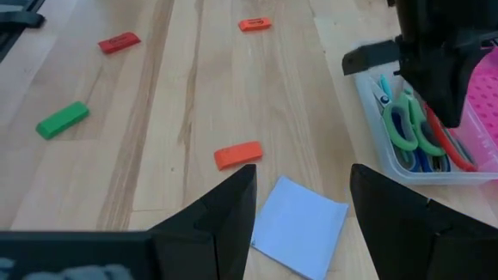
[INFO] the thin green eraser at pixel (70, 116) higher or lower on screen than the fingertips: higher
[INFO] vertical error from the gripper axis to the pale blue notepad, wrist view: 12.0 centimetres down
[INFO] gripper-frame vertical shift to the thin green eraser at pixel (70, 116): 3.8 centimetres down
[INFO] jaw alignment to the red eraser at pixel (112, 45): 23.0 centimetres left, then 2.9 centimetres up
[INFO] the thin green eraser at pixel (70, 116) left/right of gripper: left
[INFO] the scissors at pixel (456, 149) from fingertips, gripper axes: 17.9 centimetres right, then 6.9 centimetres down, then 16.9 centimetres forward
